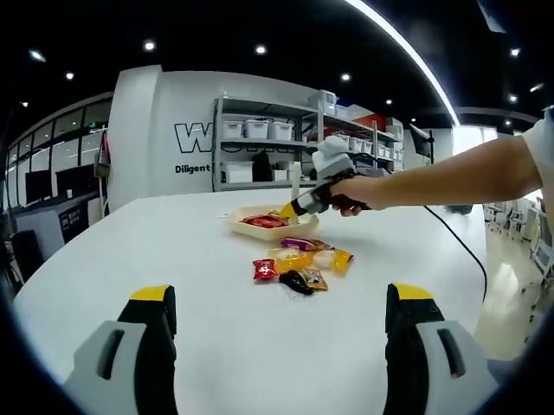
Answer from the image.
The spot at column 382, row 65 appears at a camera distance of 2.12m.
For the spot at column 217, row 234 versus the spot at column 194, row 184, closer to the camera is the spot at column 217, row 234.
The spot at column 345, row 112 sits 2.86m from the camera.
Relative to the camera, the spot at column 363, row 284 sits at a depth of 0.20m.
The spot at column 170, row 188 lies at roughly 2.28m from the camera.
Seen from the camera, the spot at column 241, row 78 lies at a depth of 2.50m.
